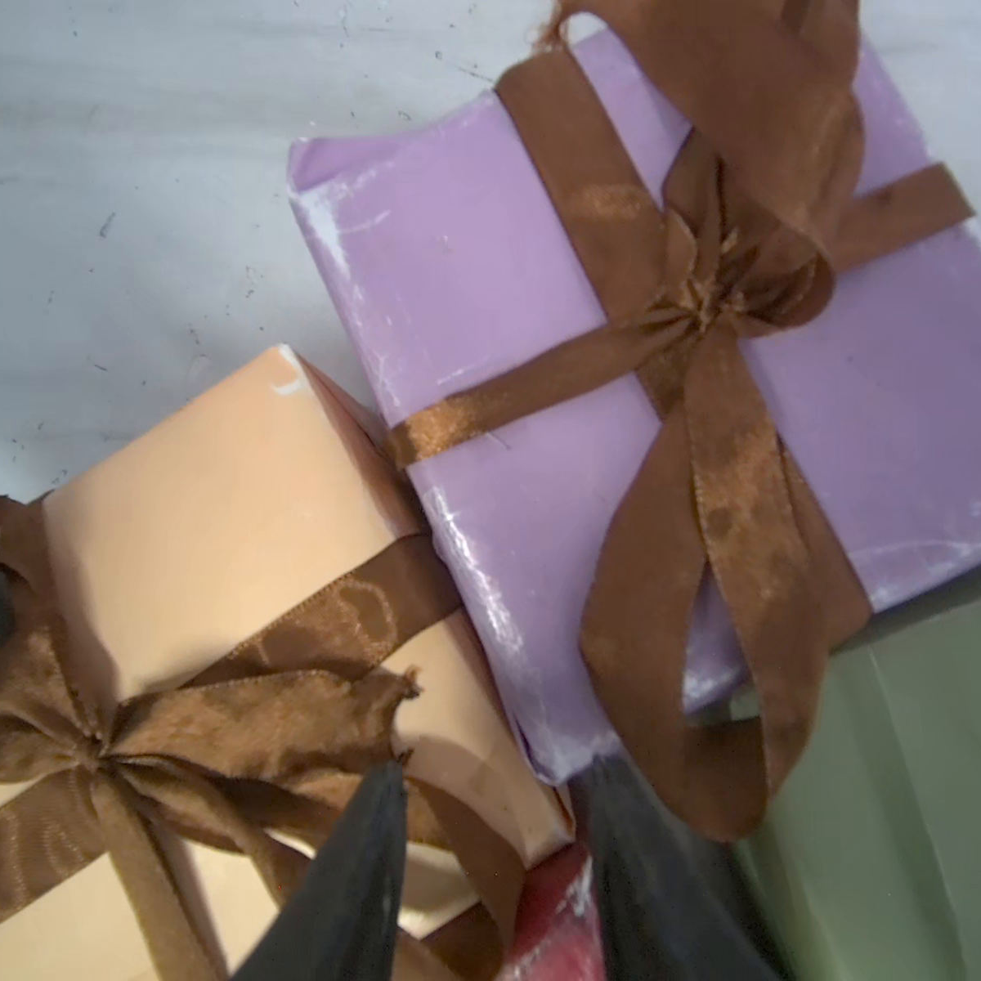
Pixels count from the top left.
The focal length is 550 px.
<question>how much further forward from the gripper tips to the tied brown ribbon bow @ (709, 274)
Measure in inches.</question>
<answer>Looks like 2.1 inches.</answer>
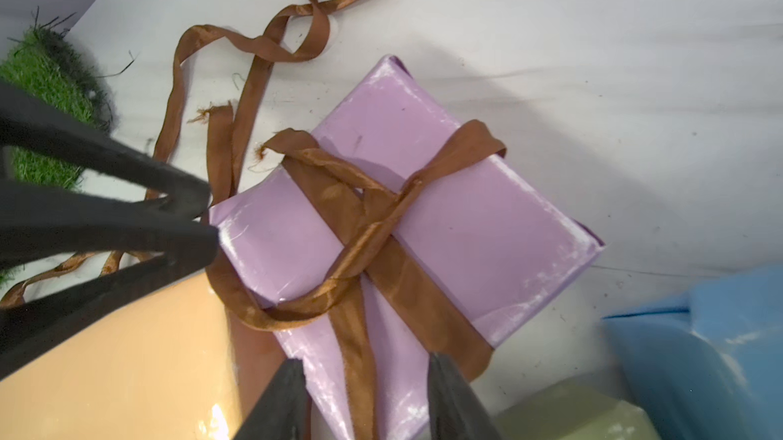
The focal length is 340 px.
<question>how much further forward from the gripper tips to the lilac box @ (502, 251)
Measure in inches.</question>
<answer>Looks like 2.2 inches.</answer>
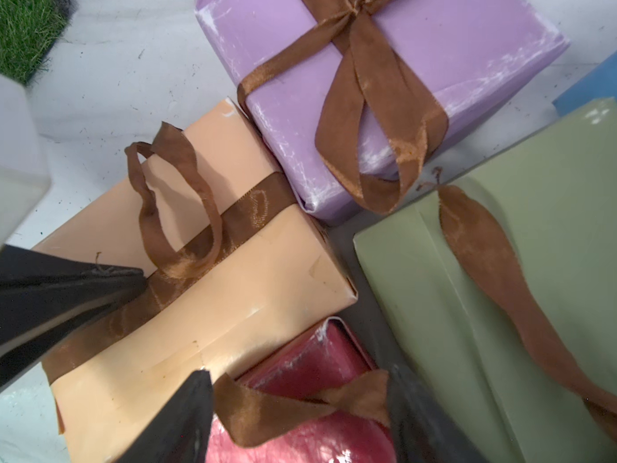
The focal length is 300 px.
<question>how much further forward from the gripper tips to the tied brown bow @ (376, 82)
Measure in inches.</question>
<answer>Looks like 3.2 inches.</answer>
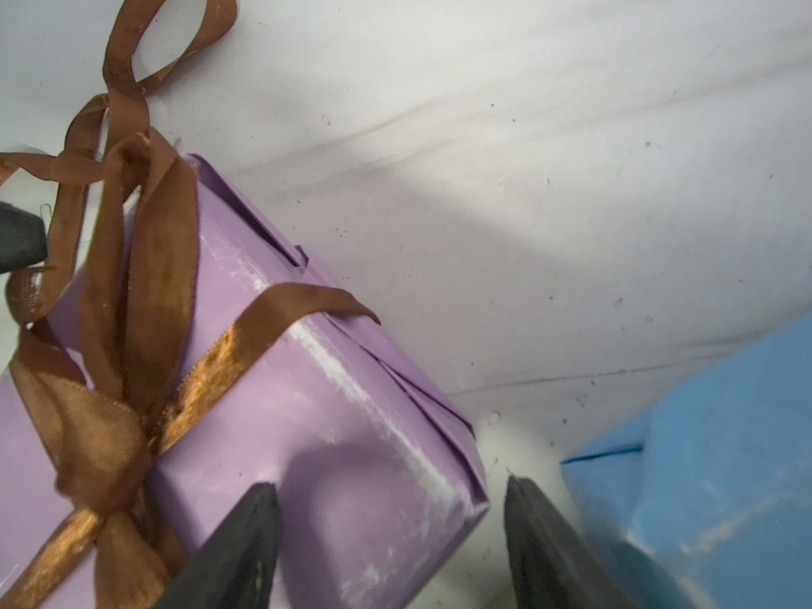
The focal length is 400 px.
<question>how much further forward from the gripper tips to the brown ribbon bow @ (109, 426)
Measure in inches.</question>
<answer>Looks like 0.5 inches.</answer>
